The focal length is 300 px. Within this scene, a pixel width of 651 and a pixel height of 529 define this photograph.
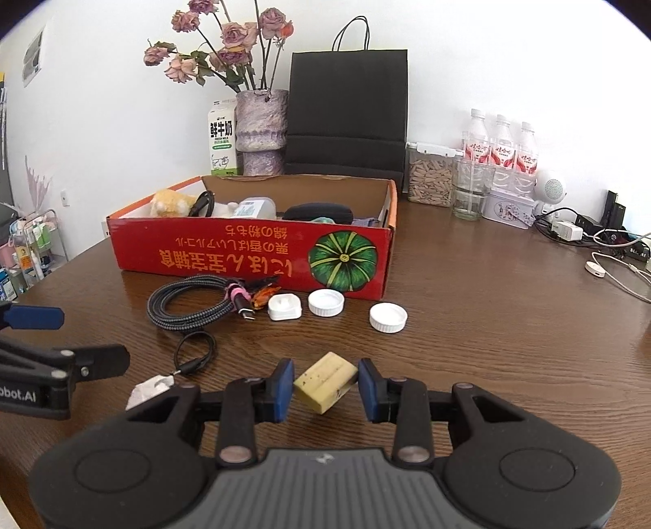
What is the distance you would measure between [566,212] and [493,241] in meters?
0.365

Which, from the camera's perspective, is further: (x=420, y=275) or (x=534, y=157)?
(x=534, y=157)

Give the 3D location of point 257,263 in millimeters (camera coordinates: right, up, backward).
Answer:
(-65, 29, -280)

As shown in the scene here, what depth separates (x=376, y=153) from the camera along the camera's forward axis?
1.856 feet

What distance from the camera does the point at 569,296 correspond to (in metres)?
0.296

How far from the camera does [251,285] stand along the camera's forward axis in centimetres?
27.4

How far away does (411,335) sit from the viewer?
23.9cm

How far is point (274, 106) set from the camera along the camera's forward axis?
57.7cm

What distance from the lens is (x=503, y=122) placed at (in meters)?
0.510

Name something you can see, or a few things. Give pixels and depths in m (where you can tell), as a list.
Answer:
- red cardboard box (244, 256): 0.278 m
- yellowish block (325, 382): 0.141 m
- braided cable coil (191, 304)
- small white plug (285, 307): 0.252 m

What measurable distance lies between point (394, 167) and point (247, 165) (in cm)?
34.9

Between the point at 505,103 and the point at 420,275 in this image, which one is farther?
the point at 505,103

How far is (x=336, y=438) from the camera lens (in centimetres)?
16.0

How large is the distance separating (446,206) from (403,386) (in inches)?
23.06

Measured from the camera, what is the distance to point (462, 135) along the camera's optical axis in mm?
556

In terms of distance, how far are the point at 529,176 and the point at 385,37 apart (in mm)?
465

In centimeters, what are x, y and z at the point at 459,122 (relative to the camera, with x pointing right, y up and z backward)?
(30.7, 39.7, -56.7)
